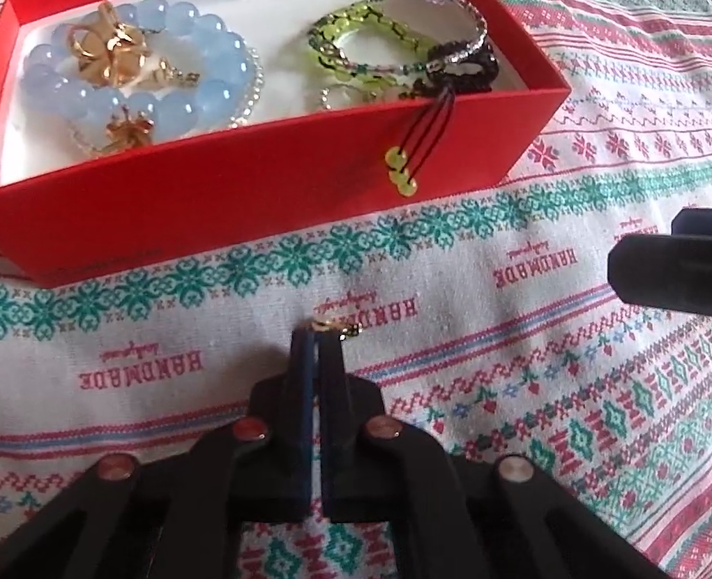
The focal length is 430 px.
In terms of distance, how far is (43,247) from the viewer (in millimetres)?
96

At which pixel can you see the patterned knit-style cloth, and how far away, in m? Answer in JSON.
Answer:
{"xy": [541, 356], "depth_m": 0.147}

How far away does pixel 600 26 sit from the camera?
0.779ft

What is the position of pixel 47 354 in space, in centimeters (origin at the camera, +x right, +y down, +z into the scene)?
(-9.6, 2.4, 10.9)

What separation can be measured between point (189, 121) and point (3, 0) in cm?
16.8

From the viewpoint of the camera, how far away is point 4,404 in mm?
94

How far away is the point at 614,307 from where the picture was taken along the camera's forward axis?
0.159m

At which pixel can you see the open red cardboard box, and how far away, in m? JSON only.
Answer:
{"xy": [261, 167], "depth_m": 0.101}

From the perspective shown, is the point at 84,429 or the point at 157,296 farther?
the point at 157,296

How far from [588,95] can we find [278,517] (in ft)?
0.809

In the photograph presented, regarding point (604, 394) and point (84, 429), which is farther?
point (604, 394)

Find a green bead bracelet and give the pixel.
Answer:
[367,34]

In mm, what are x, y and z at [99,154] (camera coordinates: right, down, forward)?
(-70, -36, 98)

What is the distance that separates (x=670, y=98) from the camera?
23.8cm

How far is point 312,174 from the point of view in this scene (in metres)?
0.113

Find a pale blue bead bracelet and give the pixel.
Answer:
[165, 70]

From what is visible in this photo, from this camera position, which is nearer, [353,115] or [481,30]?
[353,115]

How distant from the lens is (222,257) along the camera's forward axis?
133 millimetres

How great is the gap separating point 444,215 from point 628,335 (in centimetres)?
9.7

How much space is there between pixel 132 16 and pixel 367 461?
0.493 ft

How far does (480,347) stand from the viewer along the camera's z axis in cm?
14.5
